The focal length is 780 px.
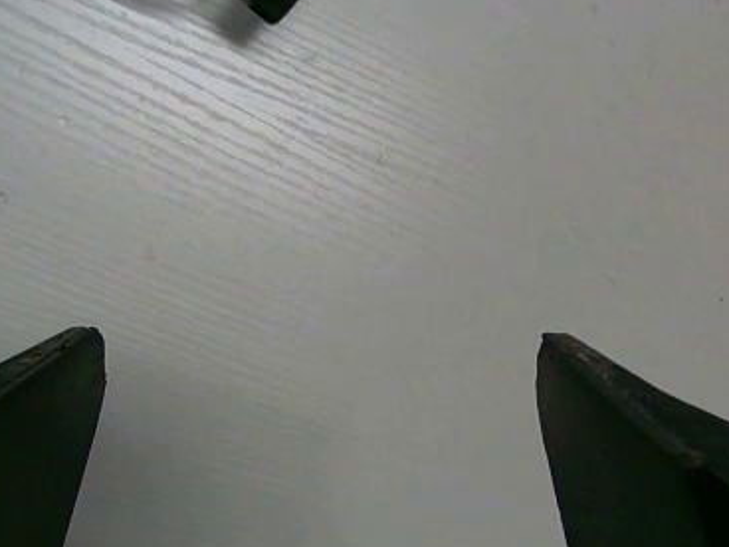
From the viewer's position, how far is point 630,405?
104mm

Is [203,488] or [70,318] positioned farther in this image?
[203,488]

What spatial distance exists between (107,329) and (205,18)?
11.9 cm

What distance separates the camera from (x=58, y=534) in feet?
0.420

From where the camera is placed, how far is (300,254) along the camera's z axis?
0.303 metres

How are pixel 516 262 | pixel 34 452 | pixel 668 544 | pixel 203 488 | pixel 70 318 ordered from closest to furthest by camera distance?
pixel 668 544, pixel 34 452, pixel 70 318, pixel 203 488, pixel 516 262

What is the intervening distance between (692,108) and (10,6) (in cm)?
29.5

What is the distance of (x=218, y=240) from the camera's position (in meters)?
0.291

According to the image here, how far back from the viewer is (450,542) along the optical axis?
13.24 inches

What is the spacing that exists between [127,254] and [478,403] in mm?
159

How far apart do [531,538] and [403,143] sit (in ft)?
0.605

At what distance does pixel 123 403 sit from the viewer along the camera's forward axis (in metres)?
0.283

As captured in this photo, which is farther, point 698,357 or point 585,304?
point 698,357

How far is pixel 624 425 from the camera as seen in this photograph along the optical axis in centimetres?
10.1

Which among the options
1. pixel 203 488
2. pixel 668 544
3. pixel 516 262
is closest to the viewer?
pixel 668 544

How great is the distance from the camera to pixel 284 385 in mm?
305

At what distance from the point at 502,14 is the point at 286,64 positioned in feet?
0.320

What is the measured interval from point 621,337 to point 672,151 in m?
0.090

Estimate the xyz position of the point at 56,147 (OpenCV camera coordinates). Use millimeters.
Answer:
(-108, -44, 269)

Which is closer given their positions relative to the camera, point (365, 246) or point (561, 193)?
point (365, 246)

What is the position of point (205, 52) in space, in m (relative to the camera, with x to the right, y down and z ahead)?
(-0.059, -0.082, 0.284)

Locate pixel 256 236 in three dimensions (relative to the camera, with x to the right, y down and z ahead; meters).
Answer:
(-0.041, -0.014, 0.296)

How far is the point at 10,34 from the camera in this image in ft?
0.855
